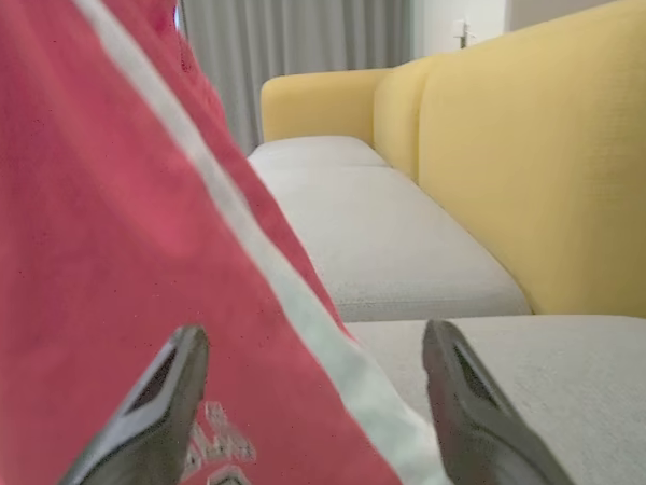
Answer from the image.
Compute the depth of the yellow backrest at (641, 157) in camera coordinates. (in centimetres) Round it. Digits only. -> 59
Give me the depth of the spot at pixel (110, 177). (in centimetres) Round it. Digits only. -> 18
So how far is the spot at pixel (264, 418) from the yellow backrest at (641, 157)? (in centimetres) Round it. Digits only. -> 55
Estimate depth: the spot at pixel (264, 418). (in centimetres) Round it. Digits only. -> 20
Depth-wise, which is further back, the spot at pixel (335, 418) or the spot at pixel (215, 29)? -> spot at pixel (215, 29)
